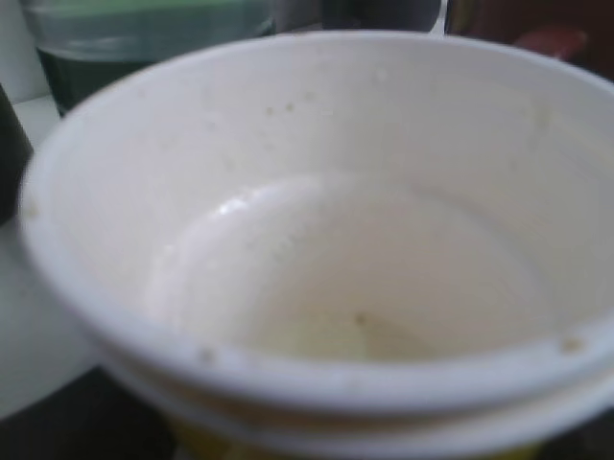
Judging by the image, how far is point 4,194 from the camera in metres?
0.182

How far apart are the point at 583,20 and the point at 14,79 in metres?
0.285

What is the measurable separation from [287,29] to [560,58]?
29.7cm

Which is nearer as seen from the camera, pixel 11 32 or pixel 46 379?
pixel 46 379

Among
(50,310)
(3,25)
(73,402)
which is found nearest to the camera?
(73,402)

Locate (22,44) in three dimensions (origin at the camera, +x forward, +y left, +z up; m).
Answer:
(0.272, 0.163, 0.097)

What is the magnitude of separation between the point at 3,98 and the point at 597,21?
210 millimetres

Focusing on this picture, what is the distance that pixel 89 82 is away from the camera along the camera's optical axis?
10.0 cm

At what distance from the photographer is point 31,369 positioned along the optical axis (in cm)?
12.8

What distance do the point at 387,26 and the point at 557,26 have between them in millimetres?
196

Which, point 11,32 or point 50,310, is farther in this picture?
point 11,32

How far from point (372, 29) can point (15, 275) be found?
262mm

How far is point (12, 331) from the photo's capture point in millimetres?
139

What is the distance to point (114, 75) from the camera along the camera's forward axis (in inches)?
3.86

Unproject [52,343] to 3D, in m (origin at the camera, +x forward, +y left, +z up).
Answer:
(0.135, 0.072, -0.037)

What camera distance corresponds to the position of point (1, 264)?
0.165 meters

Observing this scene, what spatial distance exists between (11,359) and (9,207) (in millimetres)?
76

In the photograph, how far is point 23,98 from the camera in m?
0.281

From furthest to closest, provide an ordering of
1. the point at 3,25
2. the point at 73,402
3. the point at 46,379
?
the point at 3,25 > the point at 46,379 > the point at 73,402

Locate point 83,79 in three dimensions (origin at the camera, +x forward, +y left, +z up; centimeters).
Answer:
(10.0, 4.7, 2.8)

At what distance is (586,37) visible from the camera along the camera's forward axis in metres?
0.137

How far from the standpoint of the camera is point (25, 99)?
0.282 metres

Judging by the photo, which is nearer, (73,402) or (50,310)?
(73,402)
